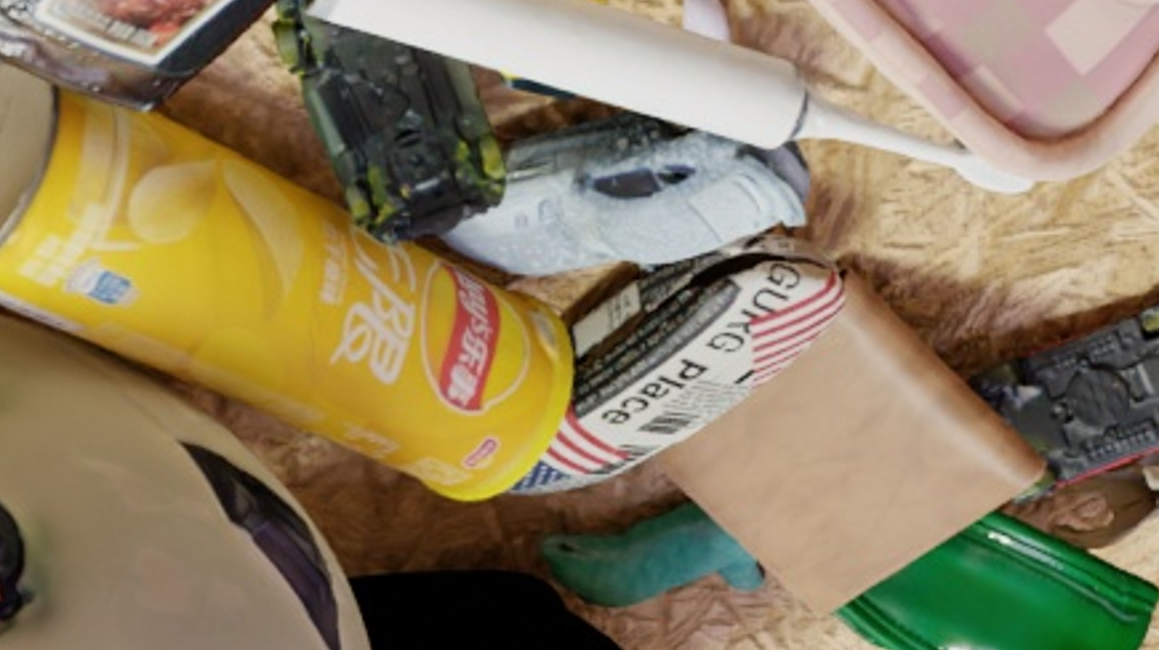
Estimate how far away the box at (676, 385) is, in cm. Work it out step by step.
Edge pixels: (509, 493), (835, 265)
True size: about 13.6 cm
Size in the image = sqrt((835 - 509)^2 + (493 - 265)^2) = 398 px
Focal length: about 2440 px
Depth = focal length * true size / size in the image = 2440 * 13.6 / 398 = 83.4 cm
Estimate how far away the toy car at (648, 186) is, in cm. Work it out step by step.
Edge pixels: (441, 237), (806, 204)
True size: about 11.2 cm
Size in the image = sqrt((806 - 441)^2 + (237 - 204)^2) = 366 px
Depth = focal length * true size / size in the image = 2440 * 11.2 / 366 = 74.7 cm
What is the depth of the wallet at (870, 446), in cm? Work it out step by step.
Edge pixels: (753, 555), (949, 367)
True size: about 9.7 cm
Size in the image = sqrt((949 - 753)^2 + (555 - 367)^2) = 272 px
Depth = focal length * true size / size in the image = 2440 * 9.7 / 272 = 87.0 cm
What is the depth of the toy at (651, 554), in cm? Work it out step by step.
Edge pixels: (547, 572), (741, 545)
True size: about 7.7 cm
Size in the image = sqrt((741 - 547)^2 + (572 - 545)^2) = 196 px
Depth = focal length * true size / size in the image = 2440 * 7.7 / 196 = 95.9 cm
